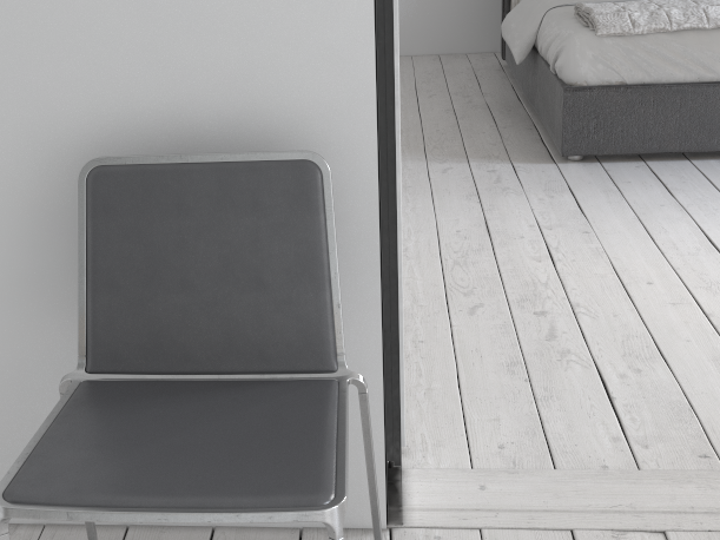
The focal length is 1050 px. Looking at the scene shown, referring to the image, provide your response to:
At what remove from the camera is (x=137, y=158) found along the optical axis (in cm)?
169

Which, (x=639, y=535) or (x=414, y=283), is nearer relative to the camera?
(x=639, y=535)

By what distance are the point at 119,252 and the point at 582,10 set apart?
3.12 m

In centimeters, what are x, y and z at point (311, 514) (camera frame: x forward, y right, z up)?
(135, -6, -31)

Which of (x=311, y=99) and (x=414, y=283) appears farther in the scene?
(x=414, y=283)

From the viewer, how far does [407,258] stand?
341 cm

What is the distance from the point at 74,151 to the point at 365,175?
51cm

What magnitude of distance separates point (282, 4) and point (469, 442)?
3.66 feet

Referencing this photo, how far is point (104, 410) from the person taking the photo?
161cm

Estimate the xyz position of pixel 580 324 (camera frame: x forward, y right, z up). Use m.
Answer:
(2.92, 0.60, -0.15)

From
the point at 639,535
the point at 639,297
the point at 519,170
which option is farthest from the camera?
the point at 519,170

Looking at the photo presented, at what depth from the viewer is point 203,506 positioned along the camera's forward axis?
1.36 m

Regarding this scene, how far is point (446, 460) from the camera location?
230cm

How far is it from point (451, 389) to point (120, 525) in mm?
892

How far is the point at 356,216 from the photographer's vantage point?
6.03 feet

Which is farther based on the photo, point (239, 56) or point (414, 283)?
point (414, 283)

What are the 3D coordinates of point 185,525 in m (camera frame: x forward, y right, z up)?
(2.09, -0.35, -0.51)

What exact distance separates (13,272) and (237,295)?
48cm

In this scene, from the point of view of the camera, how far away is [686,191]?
3965 millimetres

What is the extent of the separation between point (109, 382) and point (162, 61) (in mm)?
547

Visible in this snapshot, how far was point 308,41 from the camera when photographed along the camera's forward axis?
172 centimetres

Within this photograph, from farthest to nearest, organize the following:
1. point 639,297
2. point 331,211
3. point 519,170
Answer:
point 519,170 → point 639,297 → point 331,211

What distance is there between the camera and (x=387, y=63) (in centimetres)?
195
